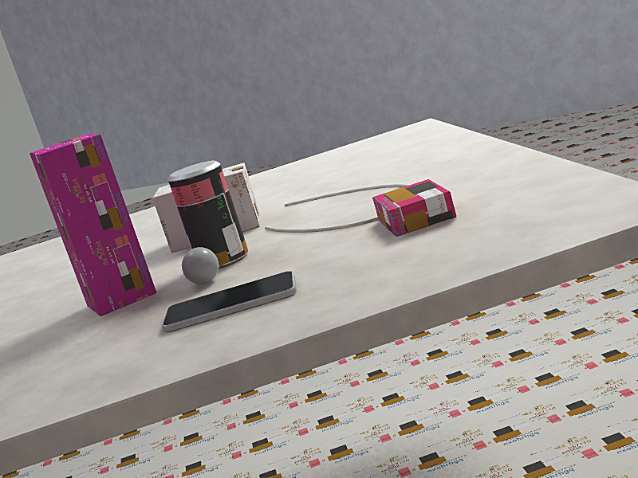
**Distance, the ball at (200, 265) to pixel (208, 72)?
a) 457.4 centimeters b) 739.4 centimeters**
a)

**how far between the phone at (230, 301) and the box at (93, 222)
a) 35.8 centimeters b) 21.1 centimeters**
b)

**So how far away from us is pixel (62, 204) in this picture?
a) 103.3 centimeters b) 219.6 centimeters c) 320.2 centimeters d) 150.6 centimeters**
a)

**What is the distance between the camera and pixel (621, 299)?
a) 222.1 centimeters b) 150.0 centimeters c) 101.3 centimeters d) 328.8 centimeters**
a)

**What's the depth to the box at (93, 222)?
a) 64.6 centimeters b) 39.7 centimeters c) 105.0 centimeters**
c)

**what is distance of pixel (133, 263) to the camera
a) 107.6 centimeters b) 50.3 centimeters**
a)

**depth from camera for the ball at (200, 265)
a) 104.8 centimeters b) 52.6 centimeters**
a)

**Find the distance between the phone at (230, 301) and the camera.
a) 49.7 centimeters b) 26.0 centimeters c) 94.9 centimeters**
c)

